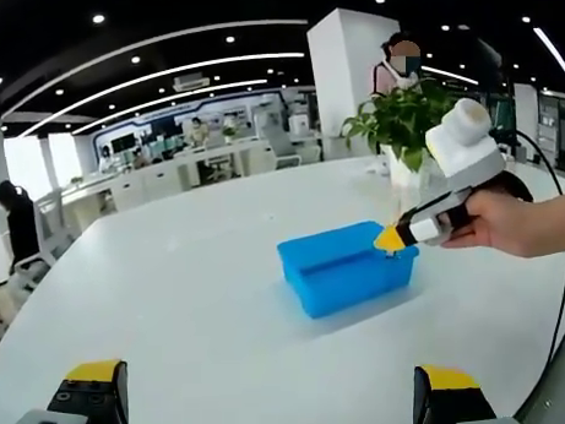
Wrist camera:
I'd like the distance from the camera to the point at 414,359. Use meters. 0.21 metres
Estimate depth: the point at 239,112. Use meters. 5.02 metres
Does the point at 417,221 appear closer to the camera than the point at 65,233 in this picture? Return a boolean. true
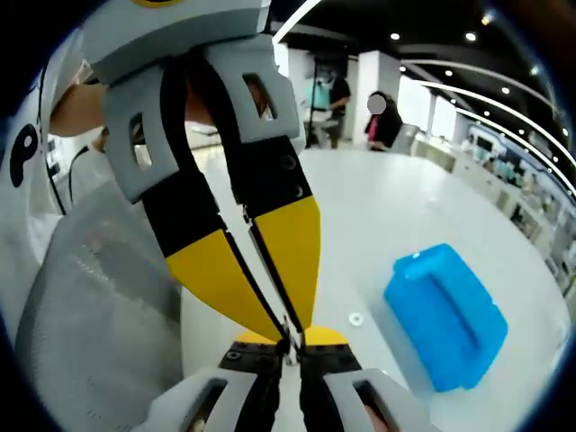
I'd like the distance from the camera to the point at 418,163. Use meters. 0.77 metres
Estimate depth: the point at 399,275. Use meters. 0.18 metres
Does the point at 428,225 appear closer to the camera than the point at 345,256 in this picture? Return a boolean. false
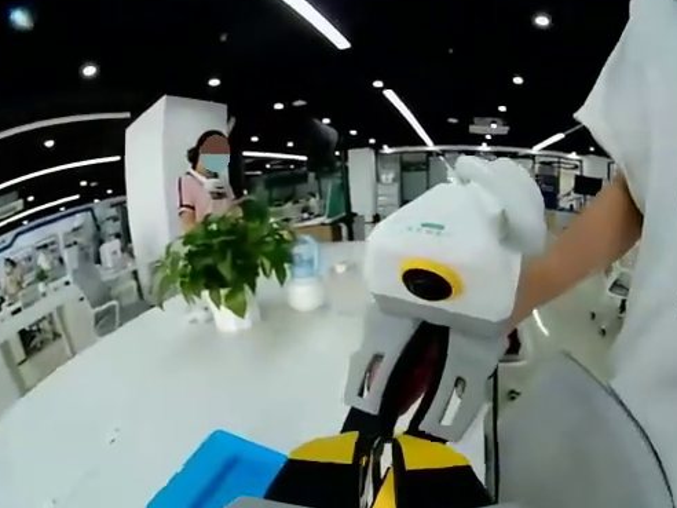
I'd like the distance from the camera to the point at 251,141. Use meters. 4.96 metres
Estimate depth: the point at 171,375. Use meters. 0.54 metres
Does the point at 172,307 appear closer to the camera than the point at 526,201 in this picture? Return a boolean. false
